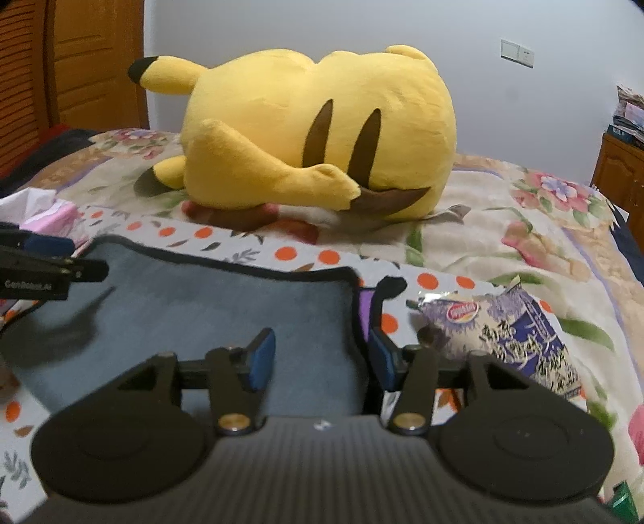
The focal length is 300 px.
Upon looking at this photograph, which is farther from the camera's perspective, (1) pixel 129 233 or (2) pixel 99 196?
(2) pixel 99 196

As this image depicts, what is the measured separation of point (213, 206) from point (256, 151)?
11.3 centimetres

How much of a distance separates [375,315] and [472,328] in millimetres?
75

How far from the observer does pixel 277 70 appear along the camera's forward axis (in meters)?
0.322

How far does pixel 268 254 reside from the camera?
0.288m

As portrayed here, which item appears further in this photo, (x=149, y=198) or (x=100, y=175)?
(x=100, y=175)

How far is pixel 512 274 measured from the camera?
305 mm

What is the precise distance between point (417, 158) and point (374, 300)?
0.571 feet

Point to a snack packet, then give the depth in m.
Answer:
(515, 335), 0.175 m

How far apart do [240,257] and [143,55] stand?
182.4cm

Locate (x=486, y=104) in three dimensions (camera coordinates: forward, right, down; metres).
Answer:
(1.078, 0.752, -0.740)

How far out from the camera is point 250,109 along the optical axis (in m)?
0.314

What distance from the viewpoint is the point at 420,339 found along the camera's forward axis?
21.4cm

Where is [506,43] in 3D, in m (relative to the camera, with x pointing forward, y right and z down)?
(0.866, 0.826, -0.996)

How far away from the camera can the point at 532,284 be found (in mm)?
290

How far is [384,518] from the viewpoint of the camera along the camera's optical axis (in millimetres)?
32

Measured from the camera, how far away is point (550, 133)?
1.035 m

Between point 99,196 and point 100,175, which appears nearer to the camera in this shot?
point 99,196
